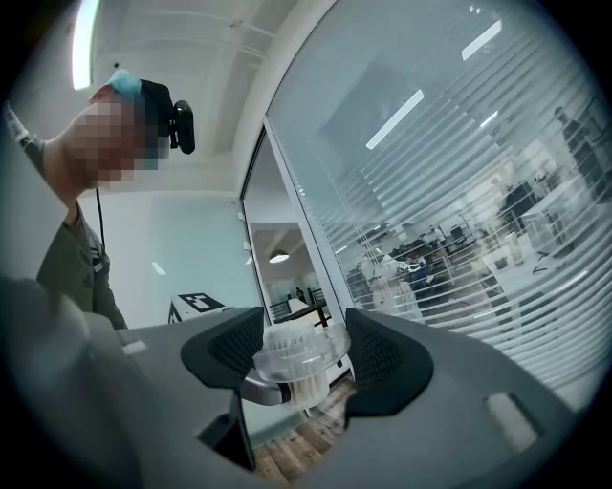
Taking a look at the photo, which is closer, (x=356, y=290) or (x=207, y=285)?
(x=356, y=290)

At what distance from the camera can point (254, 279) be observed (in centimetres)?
125.7

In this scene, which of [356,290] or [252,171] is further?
[252,171]

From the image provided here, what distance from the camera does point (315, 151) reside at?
1.638 feet

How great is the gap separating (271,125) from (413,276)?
3.497 ft

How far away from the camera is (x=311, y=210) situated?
544 mm

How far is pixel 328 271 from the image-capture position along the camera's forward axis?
479 mm

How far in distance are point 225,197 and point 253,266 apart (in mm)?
862

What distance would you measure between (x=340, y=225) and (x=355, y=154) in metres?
0.222

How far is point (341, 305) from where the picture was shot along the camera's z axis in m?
0.439

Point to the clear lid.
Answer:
(293, 350)

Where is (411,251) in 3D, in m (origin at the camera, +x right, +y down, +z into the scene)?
(0.241, 0.027, 0.291)

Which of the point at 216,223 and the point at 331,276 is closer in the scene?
the point at 331,276

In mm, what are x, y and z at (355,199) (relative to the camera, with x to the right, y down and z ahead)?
(139, -119, 397)

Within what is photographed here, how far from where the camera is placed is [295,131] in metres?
0.584

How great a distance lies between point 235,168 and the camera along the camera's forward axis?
1.652 meters

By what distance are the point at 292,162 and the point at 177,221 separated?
4.192ft

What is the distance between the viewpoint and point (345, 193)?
1.381 ft
